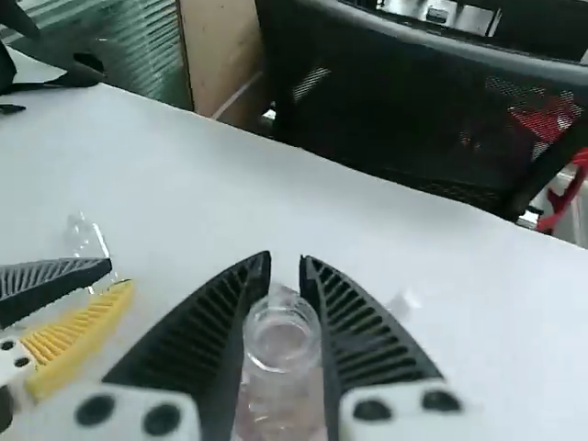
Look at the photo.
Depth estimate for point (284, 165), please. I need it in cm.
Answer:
58.7 cm
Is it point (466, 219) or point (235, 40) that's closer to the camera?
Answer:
point (466, 219)
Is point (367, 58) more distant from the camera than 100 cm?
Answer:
no
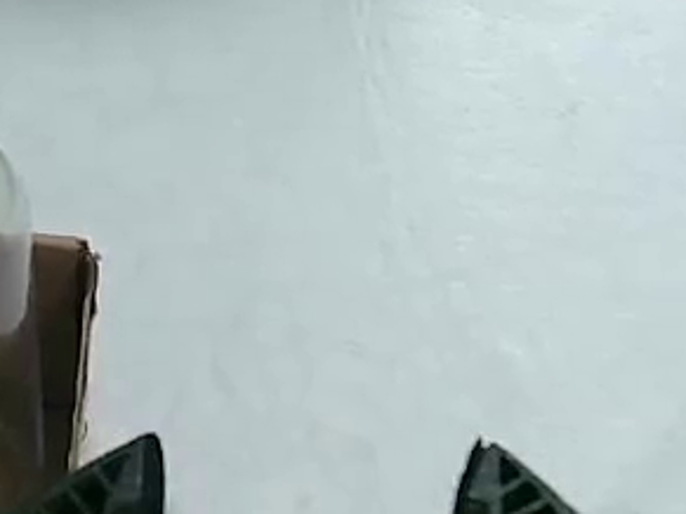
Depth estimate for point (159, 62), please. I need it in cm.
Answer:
39.3 cm
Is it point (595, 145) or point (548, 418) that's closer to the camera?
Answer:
point (548, 418)
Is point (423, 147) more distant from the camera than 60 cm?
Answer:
no
